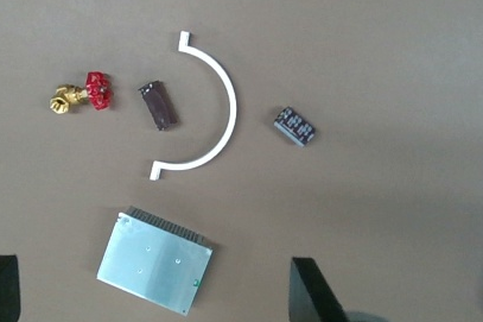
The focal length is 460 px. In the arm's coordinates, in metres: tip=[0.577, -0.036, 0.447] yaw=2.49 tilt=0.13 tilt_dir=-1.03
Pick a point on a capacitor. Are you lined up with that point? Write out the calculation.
Capacitor: at (158, 107)
Going straight down, the gripper lands at: (216, 140)
Gap right in the picture ≈ -0.073 m
Gap up in the picture ≈ 0.046 m
Picture right, in the arm's axes = (cos(yaw), sin(yaw)) = (cos(2.49), sin(2.49)) = (-0.795, 0.606)
Picture up, in the arm's axes = (-sin(yaw), cos(yaw)) = (-0.606, -0.795)
Move = gap right × picture right + gap up × picture up = -0.073 × (-0.795, 0.606) + 0.046 × (-0.606, -0.795) = (0.030, -0.081) m
New position = tip + move = (0.577, -0.036) + (0.030, -0.081) = (0.607, -0.117) m
Length of the move = √(0.030² + (-0.081)²) = 0.086 m
Lined up (within 0.02 m)? 0.086 ≥ 0.02, so no
